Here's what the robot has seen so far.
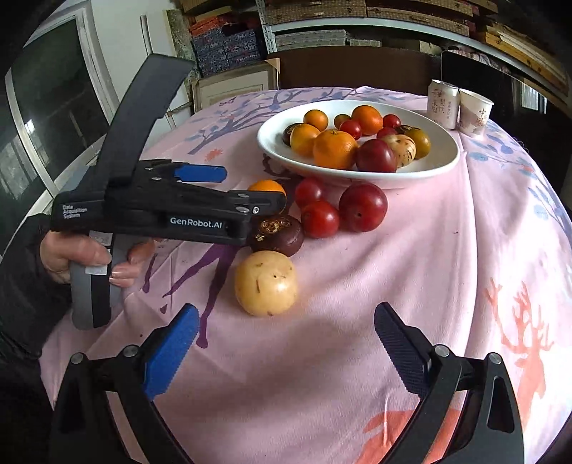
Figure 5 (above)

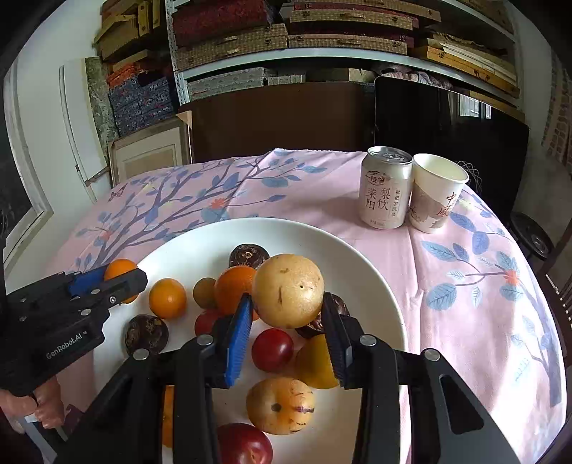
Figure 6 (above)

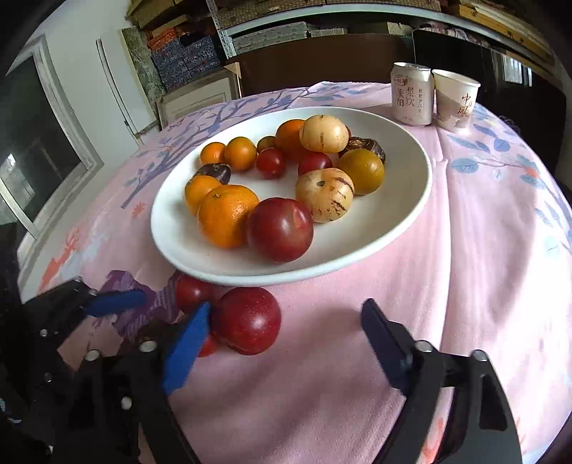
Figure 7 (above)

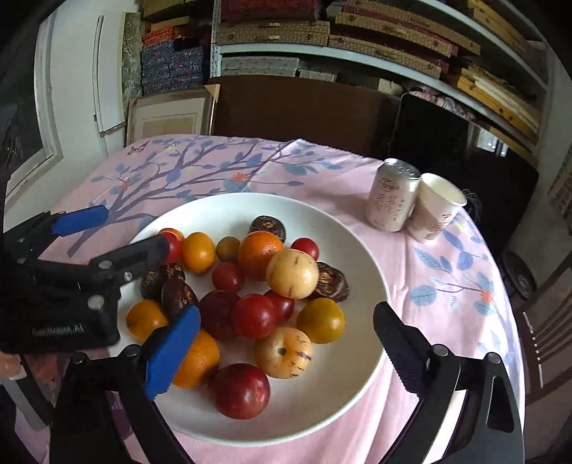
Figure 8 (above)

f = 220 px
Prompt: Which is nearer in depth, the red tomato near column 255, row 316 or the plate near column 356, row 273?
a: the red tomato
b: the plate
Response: a

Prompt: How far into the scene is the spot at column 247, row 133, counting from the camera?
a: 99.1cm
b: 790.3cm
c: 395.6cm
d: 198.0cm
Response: a

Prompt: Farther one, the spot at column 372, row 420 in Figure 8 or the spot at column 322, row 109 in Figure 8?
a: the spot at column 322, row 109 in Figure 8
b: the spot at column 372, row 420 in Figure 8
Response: a

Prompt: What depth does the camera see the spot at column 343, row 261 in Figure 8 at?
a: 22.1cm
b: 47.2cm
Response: a

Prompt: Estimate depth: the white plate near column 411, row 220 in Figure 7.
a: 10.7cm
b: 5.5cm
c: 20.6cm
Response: a

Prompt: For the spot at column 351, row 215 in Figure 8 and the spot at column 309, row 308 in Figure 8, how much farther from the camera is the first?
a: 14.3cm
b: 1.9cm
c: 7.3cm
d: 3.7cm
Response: a

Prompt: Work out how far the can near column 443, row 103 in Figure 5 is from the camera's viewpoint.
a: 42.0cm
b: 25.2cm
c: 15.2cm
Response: b

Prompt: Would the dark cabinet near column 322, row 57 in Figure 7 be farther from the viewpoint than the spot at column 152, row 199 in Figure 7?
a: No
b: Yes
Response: b

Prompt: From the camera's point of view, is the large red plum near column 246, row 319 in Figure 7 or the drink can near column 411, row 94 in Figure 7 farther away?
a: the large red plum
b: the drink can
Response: b

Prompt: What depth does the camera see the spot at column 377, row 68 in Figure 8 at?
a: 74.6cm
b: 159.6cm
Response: a

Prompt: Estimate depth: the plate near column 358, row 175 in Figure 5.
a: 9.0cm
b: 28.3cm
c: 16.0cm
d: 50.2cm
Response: c

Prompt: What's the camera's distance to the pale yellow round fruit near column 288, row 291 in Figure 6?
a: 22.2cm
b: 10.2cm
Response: b

